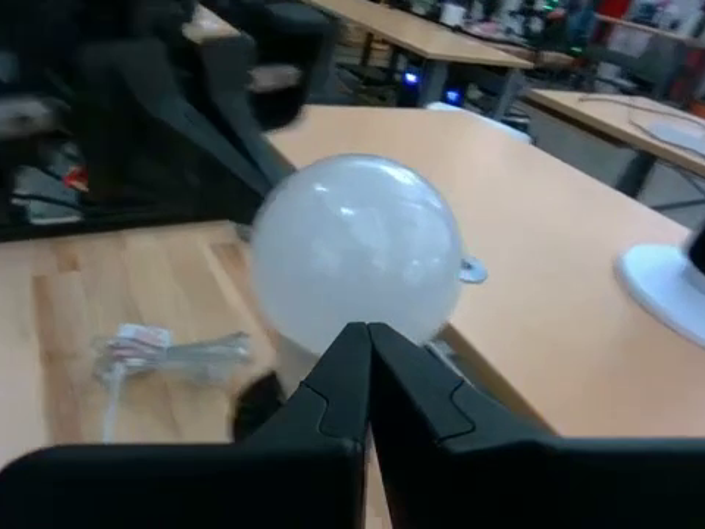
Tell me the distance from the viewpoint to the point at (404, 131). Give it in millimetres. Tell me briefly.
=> Depth: 1090 mm.
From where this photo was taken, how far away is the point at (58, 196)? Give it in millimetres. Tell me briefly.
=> Maybe 540 mm.
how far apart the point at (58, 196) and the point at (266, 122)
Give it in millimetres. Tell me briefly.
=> About 390 mm.
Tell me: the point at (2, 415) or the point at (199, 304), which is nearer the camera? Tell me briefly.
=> Going with the point at (2, 415).
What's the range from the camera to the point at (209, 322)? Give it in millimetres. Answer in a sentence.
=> The camera is 480 mm from the point at (209, 322).
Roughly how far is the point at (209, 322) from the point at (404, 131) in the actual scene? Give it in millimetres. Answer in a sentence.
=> It comes to 752 mm.
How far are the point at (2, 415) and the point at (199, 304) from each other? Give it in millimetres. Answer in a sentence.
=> The distance is about 193 mm.
